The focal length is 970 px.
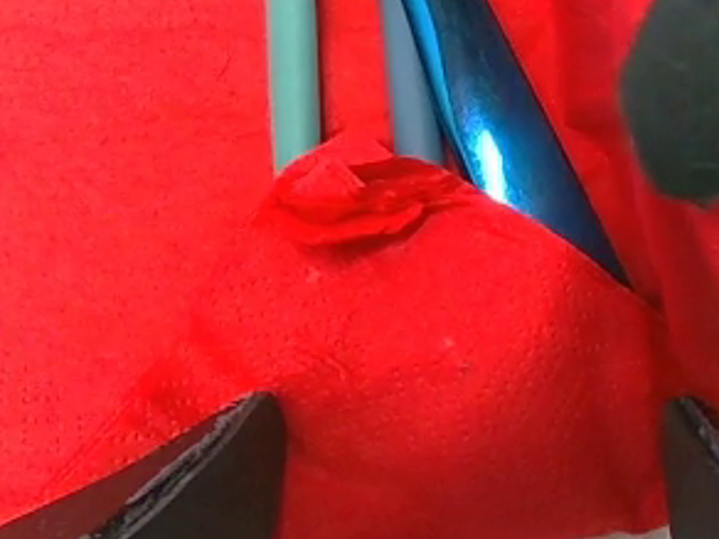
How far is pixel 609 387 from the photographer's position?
0.150 metres

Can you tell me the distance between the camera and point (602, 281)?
0.497 ft

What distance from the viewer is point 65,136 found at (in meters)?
0.167

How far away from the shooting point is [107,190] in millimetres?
165

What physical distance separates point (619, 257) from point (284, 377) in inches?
2.29

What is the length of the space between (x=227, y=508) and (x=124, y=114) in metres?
0.073

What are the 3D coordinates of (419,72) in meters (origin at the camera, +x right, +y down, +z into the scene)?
(0.010, -0.033, 0.164)

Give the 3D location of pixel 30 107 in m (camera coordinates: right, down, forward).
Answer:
(-0.053, -0.026, 0.168)

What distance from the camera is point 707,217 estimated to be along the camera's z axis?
0.092 m

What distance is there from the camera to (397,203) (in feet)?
0.501

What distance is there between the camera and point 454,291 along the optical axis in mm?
152

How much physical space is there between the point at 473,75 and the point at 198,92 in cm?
4.6

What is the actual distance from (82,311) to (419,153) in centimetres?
5.9

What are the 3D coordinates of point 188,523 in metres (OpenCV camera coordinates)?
(-0.019, 0.028, 0.110)

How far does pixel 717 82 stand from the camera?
0.077 metres

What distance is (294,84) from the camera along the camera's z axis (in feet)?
0.532

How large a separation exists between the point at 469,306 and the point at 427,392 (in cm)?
1.5
